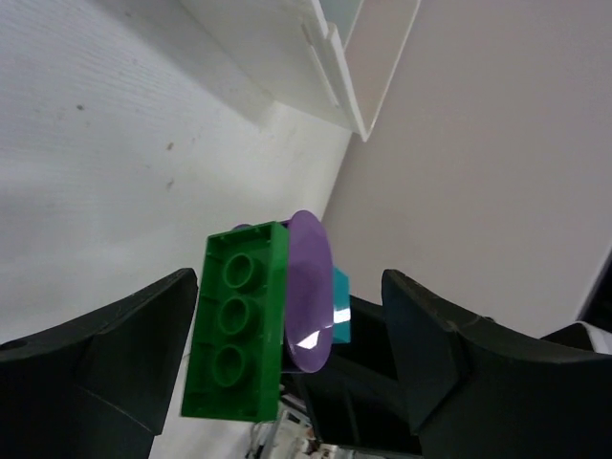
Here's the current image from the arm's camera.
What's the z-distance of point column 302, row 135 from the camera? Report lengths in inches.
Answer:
18.5 in
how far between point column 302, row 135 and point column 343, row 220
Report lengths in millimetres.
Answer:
371 mm
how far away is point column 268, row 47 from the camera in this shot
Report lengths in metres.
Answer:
0.201 m
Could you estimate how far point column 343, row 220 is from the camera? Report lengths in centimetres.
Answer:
81.9 cm
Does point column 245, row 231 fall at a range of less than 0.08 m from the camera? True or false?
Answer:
false
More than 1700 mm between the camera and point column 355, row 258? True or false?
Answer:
false
